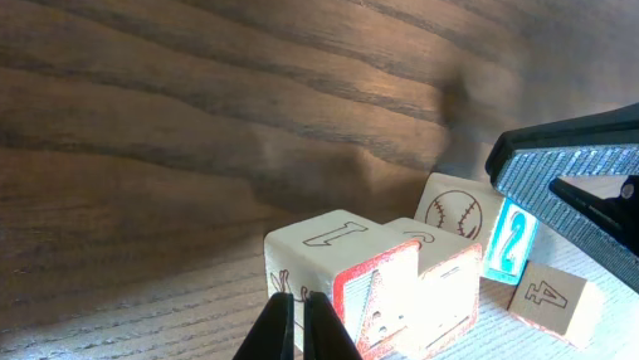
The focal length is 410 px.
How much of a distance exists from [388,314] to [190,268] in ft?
0.168

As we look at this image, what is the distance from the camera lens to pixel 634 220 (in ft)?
0.474

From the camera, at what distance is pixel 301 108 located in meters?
0.114

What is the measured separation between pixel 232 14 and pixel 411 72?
68mm

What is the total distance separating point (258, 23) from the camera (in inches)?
3.93

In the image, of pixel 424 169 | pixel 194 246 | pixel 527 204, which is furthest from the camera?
pixel 424 169

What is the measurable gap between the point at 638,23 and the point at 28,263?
1.106 feet

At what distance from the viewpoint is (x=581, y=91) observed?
229mm

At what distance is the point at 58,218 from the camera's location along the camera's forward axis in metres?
0.081

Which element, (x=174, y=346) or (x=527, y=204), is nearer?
(x=174, y=346)

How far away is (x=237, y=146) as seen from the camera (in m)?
0.103

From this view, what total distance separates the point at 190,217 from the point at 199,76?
3.4 centimetres

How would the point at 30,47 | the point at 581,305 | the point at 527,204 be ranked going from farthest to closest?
the point at 581,305 > the point at 527,204 > the point at 30,47

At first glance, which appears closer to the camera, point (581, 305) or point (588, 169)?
point (588, 169)

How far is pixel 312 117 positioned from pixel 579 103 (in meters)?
0.185

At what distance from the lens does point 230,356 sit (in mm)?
115

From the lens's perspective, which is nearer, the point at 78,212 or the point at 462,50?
the point at 78,212

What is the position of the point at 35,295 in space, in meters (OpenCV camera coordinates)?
(-0.058, 0.024, 0.081)

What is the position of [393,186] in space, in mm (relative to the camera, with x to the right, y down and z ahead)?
(25, 2, 145)

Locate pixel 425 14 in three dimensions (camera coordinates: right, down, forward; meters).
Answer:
(0.036, -0.056, 0.138)

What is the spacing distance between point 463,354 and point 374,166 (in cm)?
12.2

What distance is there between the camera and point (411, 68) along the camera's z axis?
139 millimetres

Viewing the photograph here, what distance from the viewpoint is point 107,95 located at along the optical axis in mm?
82
